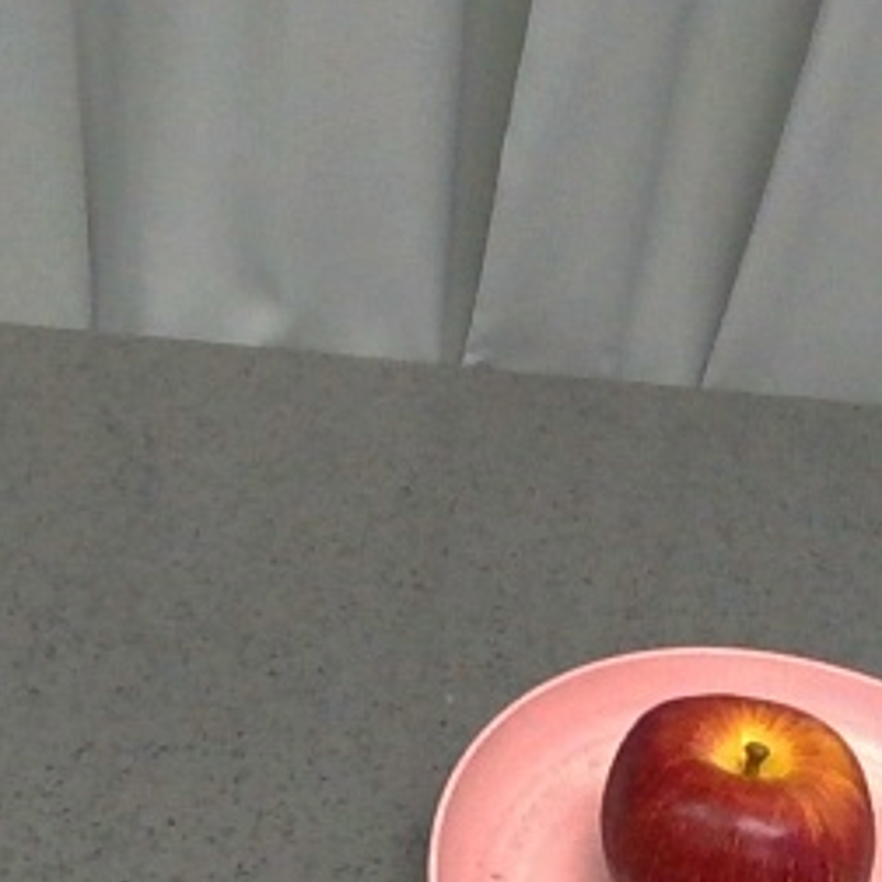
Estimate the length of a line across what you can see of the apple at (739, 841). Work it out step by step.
Actual span ≈ 7.4 cm
Endpoints: (603, 841), (873, 841)
Apparent span = 873 − 603 = 270 px
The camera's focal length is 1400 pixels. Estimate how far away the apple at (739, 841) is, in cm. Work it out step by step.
Depth = focal length × actual span / apparent span = 1400 × 7.4 / 270 = 38.4 cm
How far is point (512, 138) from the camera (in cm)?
66.7
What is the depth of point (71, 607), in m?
0.560
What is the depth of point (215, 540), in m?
0.603
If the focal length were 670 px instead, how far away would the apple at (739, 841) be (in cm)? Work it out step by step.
Depth = focal length × actual span / apparent span = 670 × 7.4 / 270 = 18.4 cm
